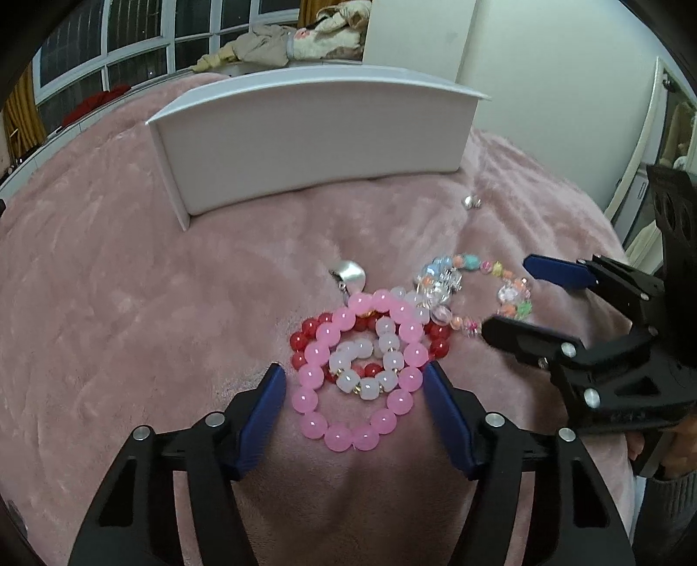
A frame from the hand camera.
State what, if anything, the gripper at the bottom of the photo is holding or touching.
The gripper doesn't appear to be holding anything; its open jaws are on either side of some beaded bracelets.

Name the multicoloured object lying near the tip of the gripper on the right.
A beaded bracelet

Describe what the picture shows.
Several beaded bracelets lie on a fuzzy pink blanket in front of a white box, with black gripper jaws around them and another gripper at the right.

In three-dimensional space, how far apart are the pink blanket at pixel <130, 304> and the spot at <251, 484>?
128mm.

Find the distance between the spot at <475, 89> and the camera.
745mm.

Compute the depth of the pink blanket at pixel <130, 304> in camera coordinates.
126mm.

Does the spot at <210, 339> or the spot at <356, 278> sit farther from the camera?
The spot at <356, 278>.

